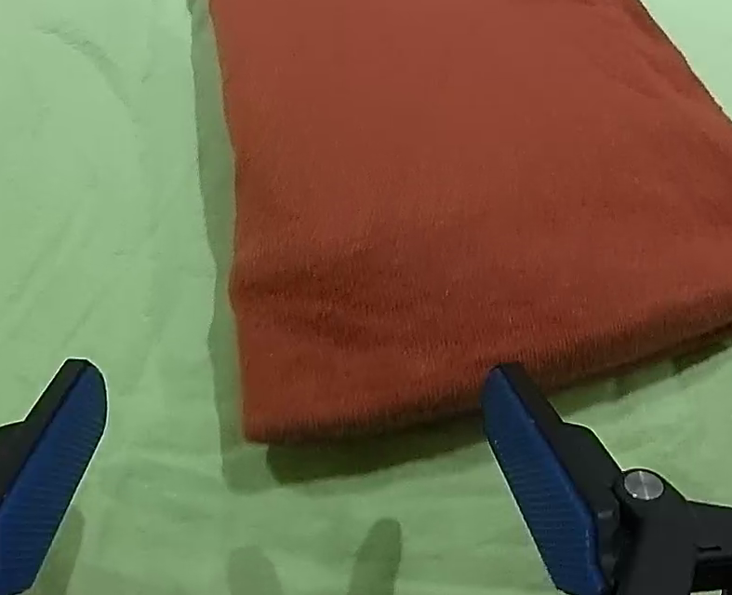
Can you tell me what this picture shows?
A robot gripper with blue-padded black fingers is held over a folded reddish-brown cloth lying on a light green fabric surface.
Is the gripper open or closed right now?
The gripper is open, with its two fingers spread wide apart.
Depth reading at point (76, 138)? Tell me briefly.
Approximately 9.0 inches.
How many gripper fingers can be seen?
Two fingers
